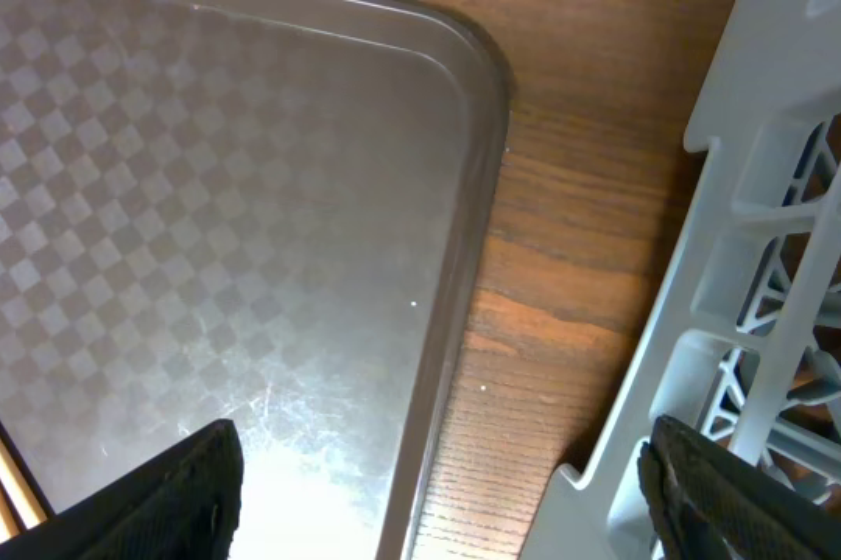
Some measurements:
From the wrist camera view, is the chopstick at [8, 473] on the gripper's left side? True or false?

true

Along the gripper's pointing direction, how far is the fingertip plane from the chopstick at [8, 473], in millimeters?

102 mm

